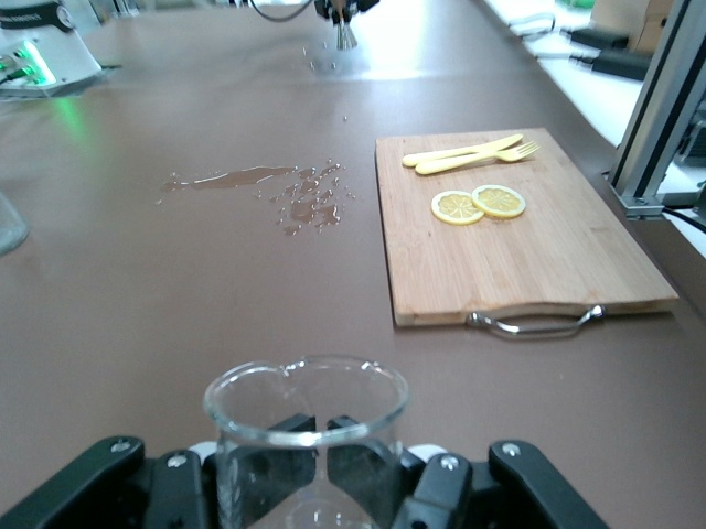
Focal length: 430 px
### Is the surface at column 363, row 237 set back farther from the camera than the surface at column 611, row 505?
Yes.

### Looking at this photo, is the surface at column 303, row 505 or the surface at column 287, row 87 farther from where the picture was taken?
The surface at column 287, row 87.

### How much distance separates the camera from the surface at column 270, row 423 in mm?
141 mm.

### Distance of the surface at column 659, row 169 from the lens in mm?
449 mm.

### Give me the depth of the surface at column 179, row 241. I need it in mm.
482 mm.

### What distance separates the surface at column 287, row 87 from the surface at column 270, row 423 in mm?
792 mm.

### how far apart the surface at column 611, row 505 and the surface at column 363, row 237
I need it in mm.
310 mm.

